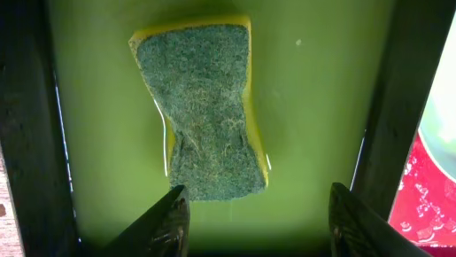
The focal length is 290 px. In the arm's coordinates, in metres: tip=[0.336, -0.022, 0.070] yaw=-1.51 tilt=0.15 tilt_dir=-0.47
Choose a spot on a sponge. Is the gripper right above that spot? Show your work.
Sponge: at (192, 56)
Spot straight below the gripper: (251, 130)
Error right in the image ≈ -0.027 m
Error up in the image ≈ 0.040 m
Image right, in the arm's axes = (cos(yaw), sin(yaw)) = (cos(-1.51), sin(-1.51)) = (0.061, -0.998)
Image up, in the arm's axes = (-sin(yaw), cos(yaw)) = (0.998, 0.061)
Move = error right × image right + error up × image up = -0.027 × (0.061, -0.998) + 0.040 × (0.998, 0.061) = (0.038, 0.029) m
Target = tip + move = (0.336, -0.022) + (0.038, 0.029) = (0.374, 0.007) m
Length of the move = √(0.038² + 0.029²) = 0.048 m
Lined up (within 0.02 m)? 0.048 ≥ 0.02, so no
